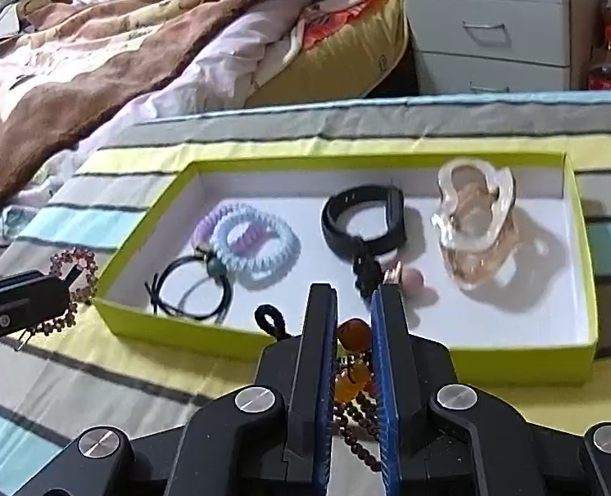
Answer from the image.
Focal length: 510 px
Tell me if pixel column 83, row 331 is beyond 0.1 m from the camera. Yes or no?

yes

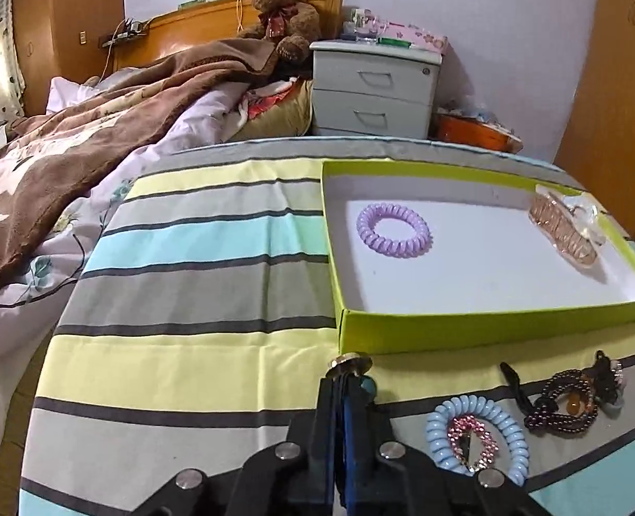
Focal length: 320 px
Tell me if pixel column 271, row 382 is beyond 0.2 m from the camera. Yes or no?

no

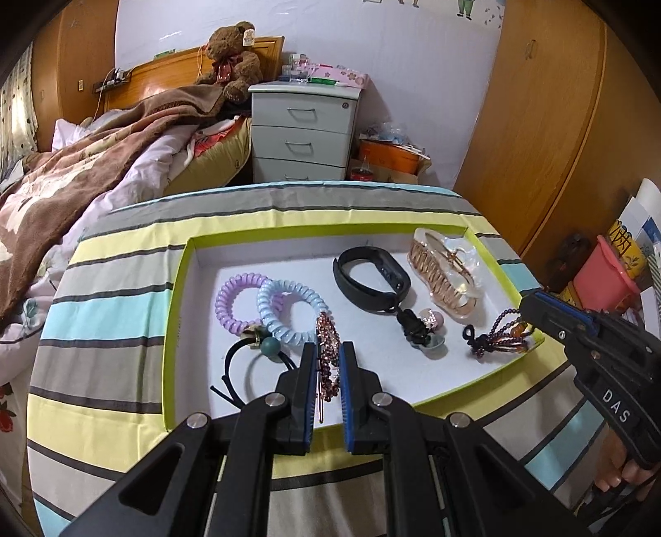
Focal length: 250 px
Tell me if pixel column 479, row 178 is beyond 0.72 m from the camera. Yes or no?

yes

